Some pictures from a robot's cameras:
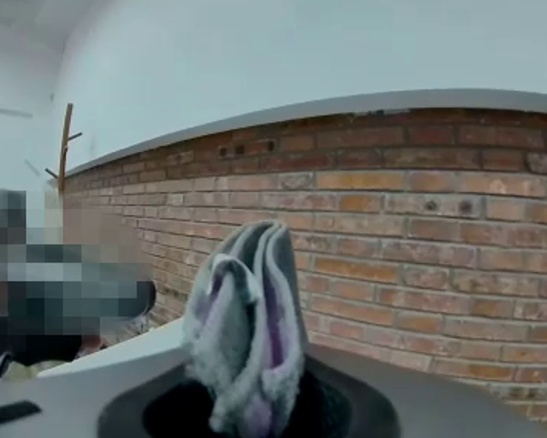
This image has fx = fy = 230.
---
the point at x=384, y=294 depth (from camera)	56.7 centimeters.
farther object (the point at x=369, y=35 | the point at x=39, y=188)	The point at x=39, y=188.
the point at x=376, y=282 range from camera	58.0 centimeters.
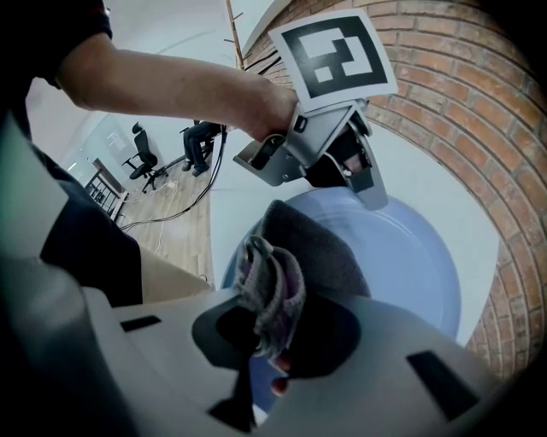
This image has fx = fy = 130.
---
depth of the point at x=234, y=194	23.1 centimeters.
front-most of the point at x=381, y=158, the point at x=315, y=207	The point at x=315, y=207.
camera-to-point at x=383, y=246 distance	13.8 centimeters.
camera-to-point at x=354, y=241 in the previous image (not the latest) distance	60.6 centimeters.
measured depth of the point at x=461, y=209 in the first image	48.4 centimeters.
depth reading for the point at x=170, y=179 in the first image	95.3 centimeters.
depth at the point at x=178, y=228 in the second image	141.0 centimeters.
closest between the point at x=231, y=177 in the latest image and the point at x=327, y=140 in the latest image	The point at x=327, y=140 in the latest image.
